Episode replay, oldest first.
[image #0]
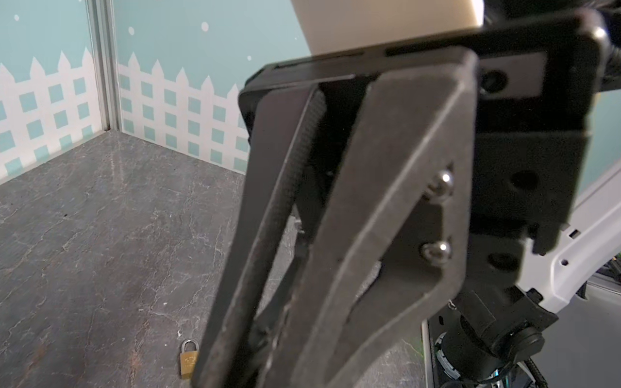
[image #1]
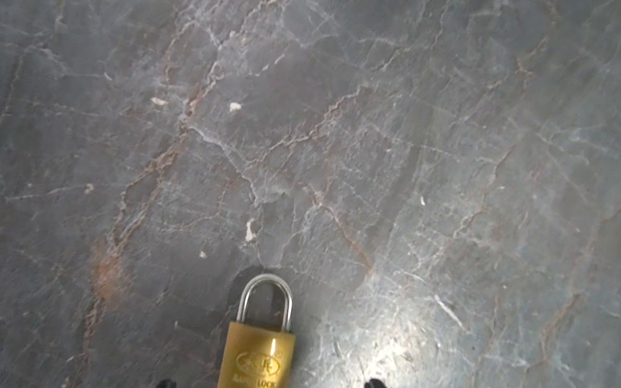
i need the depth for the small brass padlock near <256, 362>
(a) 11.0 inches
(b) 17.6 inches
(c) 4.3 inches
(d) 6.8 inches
c
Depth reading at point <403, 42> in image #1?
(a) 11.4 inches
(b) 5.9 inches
b
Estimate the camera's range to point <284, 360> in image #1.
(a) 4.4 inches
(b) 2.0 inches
a
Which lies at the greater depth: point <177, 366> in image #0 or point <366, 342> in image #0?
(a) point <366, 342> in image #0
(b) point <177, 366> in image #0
b
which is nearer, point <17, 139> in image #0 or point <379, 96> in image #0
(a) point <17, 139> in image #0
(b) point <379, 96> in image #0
b
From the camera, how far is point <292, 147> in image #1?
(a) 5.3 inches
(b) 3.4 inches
a
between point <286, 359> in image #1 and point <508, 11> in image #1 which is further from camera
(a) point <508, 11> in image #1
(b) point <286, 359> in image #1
a
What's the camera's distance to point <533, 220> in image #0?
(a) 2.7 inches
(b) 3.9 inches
b
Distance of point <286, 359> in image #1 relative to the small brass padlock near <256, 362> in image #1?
0.4 inches
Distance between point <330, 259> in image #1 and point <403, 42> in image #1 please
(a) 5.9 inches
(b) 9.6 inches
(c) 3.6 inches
c
